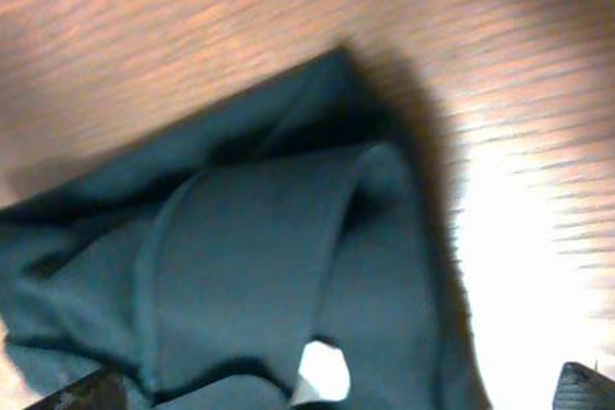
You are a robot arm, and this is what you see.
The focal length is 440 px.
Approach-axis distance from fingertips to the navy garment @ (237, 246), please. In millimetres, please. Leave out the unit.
58
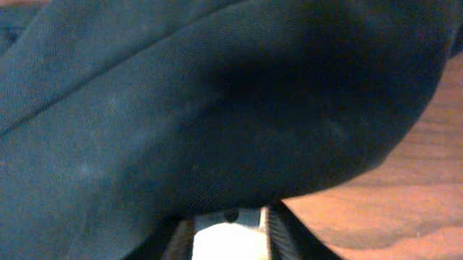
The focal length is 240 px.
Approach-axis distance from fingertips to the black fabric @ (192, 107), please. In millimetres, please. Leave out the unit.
31
